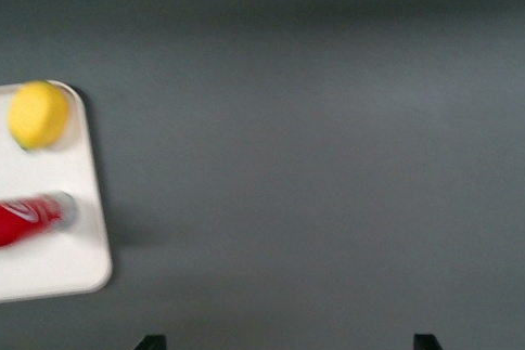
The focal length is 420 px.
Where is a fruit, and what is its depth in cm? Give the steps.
Position in the image: (38, 112)
Endpoints: (37, 81), (37, 147)
Size in pixels = 147 - 81 = 66 px
Physical size ≈ 7.9 cm
Depth = focal length * physical size / size in pixels = 420 * 7.9 / 66 = 50.3 cm
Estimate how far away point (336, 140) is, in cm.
53.9
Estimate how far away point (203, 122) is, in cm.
53.6
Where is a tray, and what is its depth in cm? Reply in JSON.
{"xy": [66, 262], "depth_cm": 54.5}
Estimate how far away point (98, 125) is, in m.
0.534
